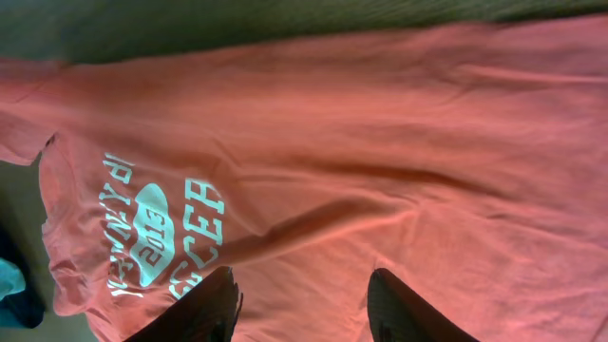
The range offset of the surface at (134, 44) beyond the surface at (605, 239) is 4 inches.
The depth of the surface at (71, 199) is 17 inches.
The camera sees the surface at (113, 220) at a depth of 16 inches.
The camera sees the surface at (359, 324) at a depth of 12 inches.
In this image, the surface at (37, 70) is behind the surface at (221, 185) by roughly 2 inches.
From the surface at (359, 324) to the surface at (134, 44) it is 14 inches.
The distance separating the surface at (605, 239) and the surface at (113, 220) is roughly 19 inches.
